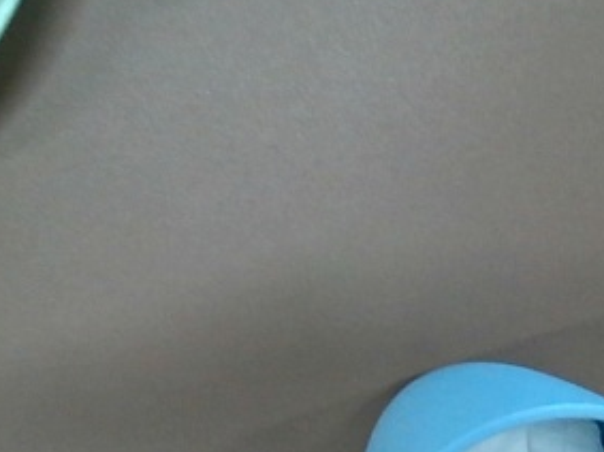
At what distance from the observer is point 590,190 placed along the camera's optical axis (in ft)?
0.819

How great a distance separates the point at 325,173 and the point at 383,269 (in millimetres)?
33

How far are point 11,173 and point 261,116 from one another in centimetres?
7.4

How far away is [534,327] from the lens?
25.0cm

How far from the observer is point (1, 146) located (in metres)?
0.248

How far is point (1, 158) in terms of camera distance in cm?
24.8

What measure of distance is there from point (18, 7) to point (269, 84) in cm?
7.4

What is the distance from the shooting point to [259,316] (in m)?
0.250

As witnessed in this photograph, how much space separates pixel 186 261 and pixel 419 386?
78 millimetres

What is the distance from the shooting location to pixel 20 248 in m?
0.249

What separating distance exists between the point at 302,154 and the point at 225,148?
0.89 inches

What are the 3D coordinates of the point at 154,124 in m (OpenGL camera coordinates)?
(-0.043, 0.029, -0.249)

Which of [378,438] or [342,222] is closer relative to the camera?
[378,438]

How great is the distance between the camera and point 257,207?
9.82 inches

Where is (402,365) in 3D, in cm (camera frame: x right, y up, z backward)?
(3.1, -4.3, -25.0)

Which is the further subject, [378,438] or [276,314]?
[276,314]

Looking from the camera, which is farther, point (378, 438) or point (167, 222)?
point (167, 222)

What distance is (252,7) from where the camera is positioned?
249 mm

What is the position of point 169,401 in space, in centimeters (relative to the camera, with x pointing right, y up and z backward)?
(-4.0, -5.4, -25.0)

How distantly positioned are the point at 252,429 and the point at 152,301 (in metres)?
0.049

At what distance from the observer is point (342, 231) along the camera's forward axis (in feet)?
0.819
